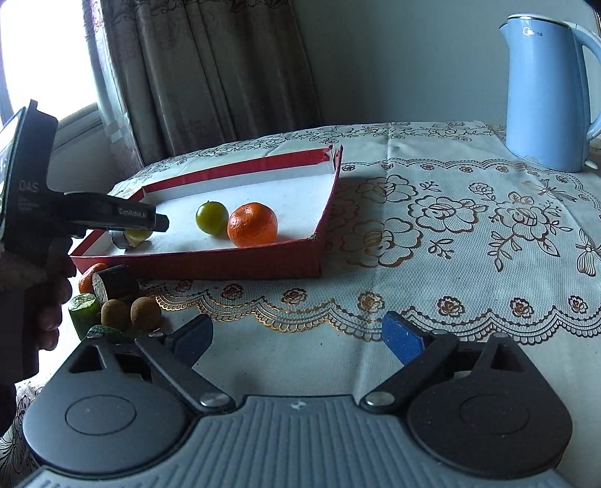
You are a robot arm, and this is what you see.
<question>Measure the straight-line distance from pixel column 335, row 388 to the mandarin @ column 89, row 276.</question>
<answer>9.5 inches</answer>
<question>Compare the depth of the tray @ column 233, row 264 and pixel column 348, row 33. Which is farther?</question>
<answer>Probably pixel column 348, row 33.</answer>
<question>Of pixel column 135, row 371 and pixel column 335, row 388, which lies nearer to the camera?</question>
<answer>Pixel column 135, row 371, I think.</answer>
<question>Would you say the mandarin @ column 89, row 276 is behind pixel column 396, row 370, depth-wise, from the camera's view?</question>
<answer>yes</answer>
